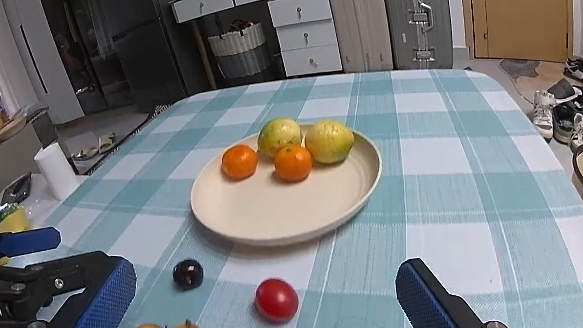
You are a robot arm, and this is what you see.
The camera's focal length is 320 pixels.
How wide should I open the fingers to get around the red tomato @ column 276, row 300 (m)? 0.031 m.
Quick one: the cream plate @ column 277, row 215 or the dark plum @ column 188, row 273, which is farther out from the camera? The cream plate.
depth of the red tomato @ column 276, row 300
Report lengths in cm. 20.4 cm.
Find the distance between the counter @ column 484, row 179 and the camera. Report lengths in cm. 27.2 cm.
